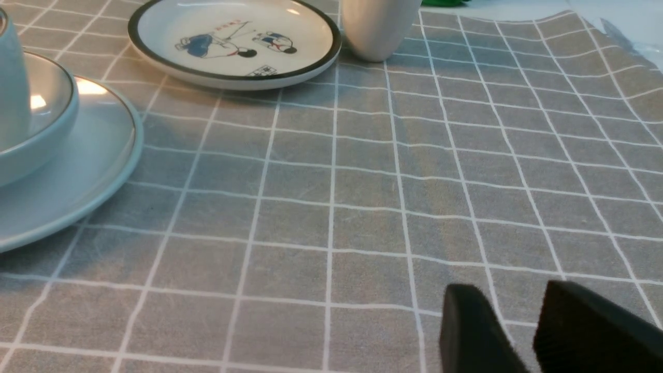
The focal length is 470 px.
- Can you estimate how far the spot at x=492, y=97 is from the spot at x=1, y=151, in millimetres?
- It's about 393 mm.
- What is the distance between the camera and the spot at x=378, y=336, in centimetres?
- 25.2 cm.
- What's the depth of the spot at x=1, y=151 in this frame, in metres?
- 0.240 m.
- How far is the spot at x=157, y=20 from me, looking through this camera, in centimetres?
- Roughly 45.4 cm.
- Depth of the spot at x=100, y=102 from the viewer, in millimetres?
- I'd say 341 mm.
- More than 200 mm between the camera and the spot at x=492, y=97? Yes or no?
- yes
